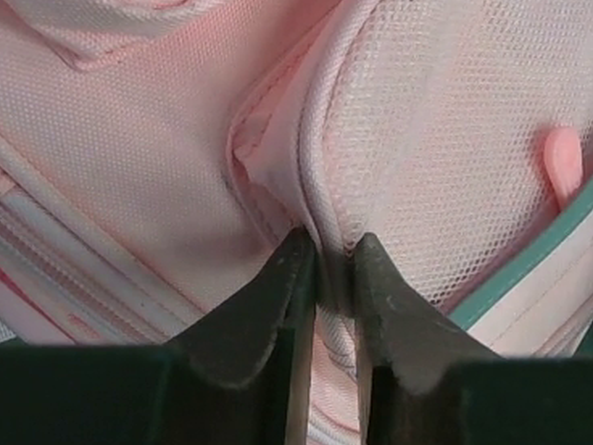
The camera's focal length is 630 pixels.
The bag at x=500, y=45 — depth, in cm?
15.7 centimetres

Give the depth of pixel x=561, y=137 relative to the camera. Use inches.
6.8 inches

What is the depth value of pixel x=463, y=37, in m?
0.148 metres

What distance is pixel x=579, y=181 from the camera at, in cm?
18.2 centimetres

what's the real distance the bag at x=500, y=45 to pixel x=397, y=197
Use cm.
5.1 centimetres

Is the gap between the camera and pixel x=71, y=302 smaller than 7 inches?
yes

